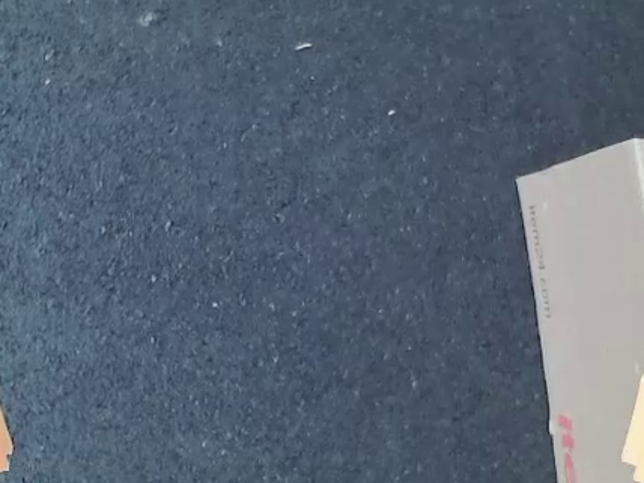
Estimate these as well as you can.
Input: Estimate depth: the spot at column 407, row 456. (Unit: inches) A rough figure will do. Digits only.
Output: 9
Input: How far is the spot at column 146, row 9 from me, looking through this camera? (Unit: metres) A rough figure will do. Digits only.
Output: 0.24
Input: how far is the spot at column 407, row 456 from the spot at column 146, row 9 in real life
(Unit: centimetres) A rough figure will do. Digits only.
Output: 16
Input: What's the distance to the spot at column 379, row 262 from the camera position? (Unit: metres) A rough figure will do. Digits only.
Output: 0.24
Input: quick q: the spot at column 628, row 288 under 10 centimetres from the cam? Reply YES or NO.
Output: NO
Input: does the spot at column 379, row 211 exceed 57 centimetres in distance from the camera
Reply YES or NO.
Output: NO
